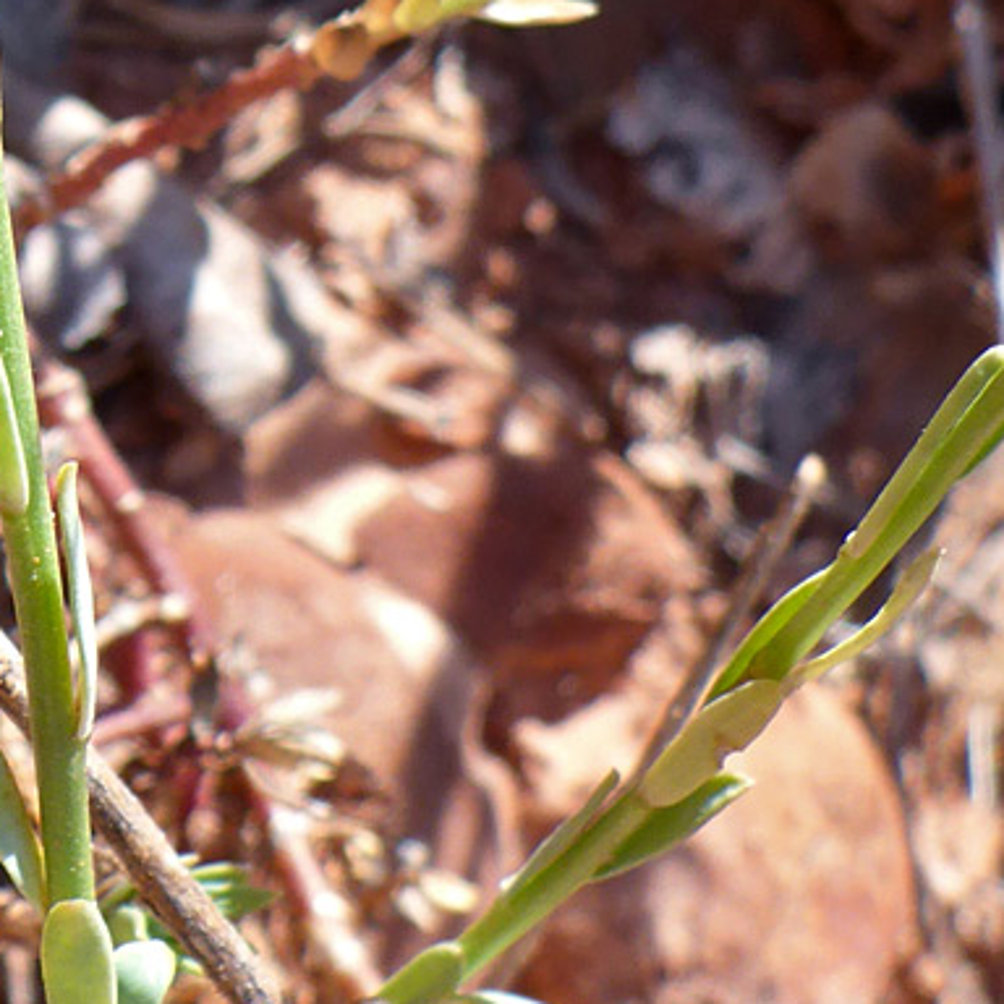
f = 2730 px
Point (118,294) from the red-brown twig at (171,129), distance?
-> 1.4 cm
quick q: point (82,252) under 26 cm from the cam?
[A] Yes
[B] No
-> A
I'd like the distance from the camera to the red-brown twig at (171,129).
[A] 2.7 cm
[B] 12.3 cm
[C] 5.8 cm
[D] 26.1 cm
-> B
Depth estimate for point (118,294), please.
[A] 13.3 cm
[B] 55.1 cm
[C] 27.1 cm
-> A
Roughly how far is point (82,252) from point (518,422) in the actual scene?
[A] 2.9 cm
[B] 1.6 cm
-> A
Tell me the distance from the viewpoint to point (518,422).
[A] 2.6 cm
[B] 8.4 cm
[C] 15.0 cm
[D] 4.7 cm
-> C
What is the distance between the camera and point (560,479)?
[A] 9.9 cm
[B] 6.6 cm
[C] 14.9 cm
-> C
